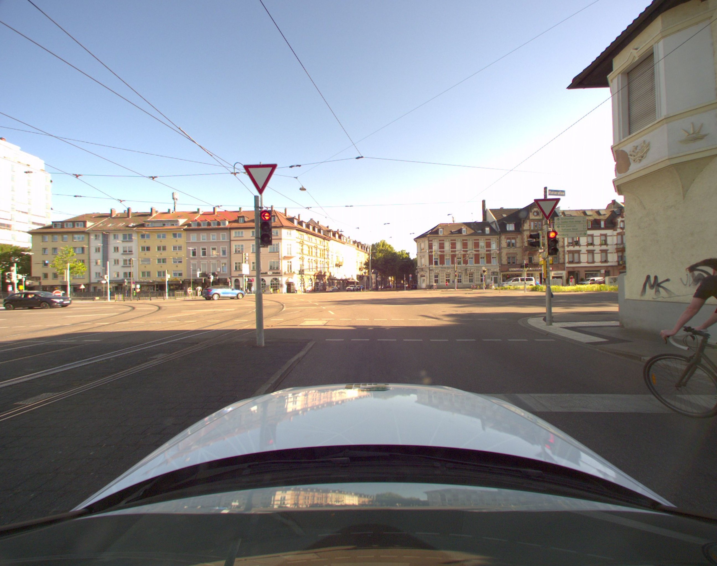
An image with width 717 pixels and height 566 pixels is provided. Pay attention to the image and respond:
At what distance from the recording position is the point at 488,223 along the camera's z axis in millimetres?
61446

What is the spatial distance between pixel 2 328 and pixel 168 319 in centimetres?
620

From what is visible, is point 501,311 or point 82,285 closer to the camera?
point 501,311

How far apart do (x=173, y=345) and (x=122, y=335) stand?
2.98m

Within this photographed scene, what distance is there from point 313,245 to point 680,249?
65386 mm

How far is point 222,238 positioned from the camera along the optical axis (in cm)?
5859

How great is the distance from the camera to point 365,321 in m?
10.2

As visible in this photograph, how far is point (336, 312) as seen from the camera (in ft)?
43.1

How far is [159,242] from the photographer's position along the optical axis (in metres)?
58.5

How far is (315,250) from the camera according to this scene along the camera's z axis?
68940mm

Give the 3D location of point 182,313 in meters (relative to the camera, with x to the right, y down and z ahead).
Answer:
(-9.75, 1.69, 14.46)

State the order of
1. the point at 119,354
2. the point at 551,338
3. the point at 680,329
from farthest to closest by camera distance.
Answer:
the point at 551,338 > the point at 119,354 > the point at 680,329

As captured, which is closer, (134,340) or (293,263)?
(134,340)

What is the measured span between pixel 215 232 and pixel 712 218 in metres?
66.4

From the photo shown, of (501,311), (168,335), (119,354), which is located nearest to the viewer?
(119,354)

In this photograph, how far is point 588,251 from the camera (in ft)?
187

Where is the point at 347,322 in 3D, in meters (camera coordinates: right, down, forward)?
(-0.57, 1.49, 9.82)

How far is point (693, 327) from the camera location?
3.06 meters

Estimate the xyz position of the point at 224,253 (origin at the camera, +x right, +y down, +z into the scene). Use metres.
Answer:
(-30.48, -5.98, 58.82)

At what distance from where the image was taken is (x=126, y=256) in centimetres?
5857

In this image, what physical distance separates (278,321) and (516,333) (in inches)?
322

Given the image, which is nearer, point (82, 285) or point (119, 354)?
point (119, 354)

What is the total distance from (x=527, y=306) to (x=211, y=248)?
201ft
